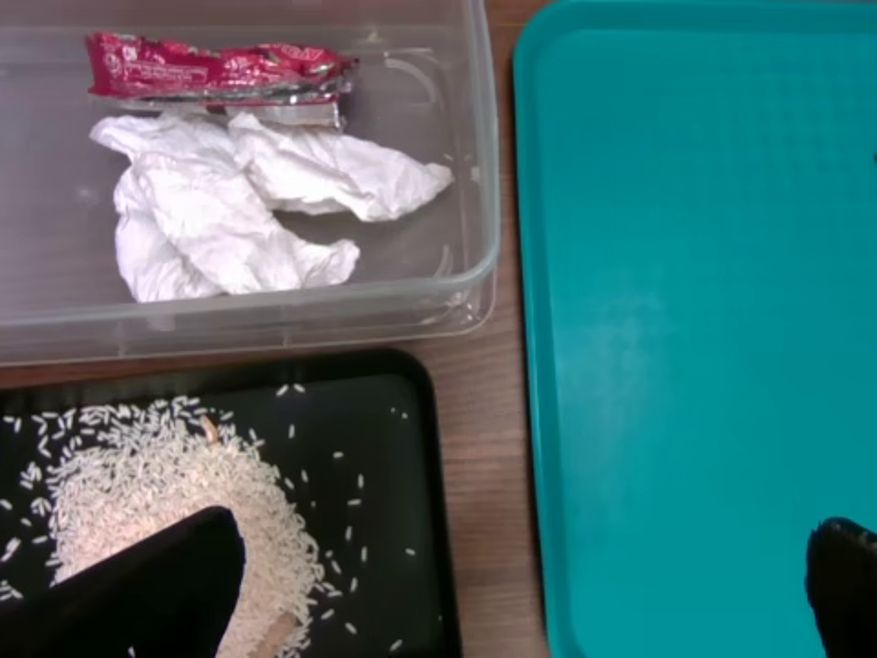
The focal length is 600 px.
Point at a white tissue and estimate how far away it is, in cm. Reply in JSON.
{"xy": [320, 172], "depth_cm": 29.9}
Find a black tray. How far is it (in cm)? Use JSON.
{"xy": [362, 413], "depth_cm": 32.3}
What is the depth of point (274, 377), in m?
0.32
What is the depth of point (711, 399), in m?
0.35
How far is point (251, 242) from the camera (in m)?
0.28
